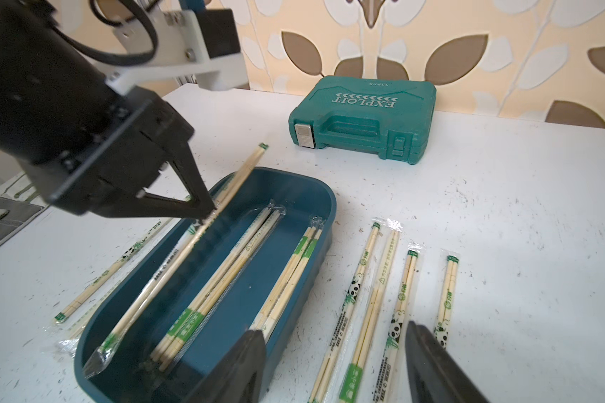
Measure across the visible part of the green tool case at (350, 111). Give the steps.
Physical span ≈ 24.0 cm
Endpoints: (300, 103), (430, 124)
Apparent span = √((430 − 300)² + (124 − 103)²) = 132 px
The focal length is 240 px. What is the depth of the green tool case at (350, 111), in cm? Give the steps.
Distance = focal length × physical span ÷ apparent span = 240 × 24.0 ÷ 132 = 43.6 cm
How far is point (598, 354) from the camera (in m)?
0.212
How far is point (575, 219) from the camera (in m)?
0.304
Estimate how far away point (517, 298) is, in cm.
24.9
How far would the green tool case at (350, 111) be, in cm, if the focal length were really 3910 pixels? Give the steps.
Distance = focal length × physical span ÷ apparent span = 3910 × 24.0 ÷ 132 = 710.9 cm
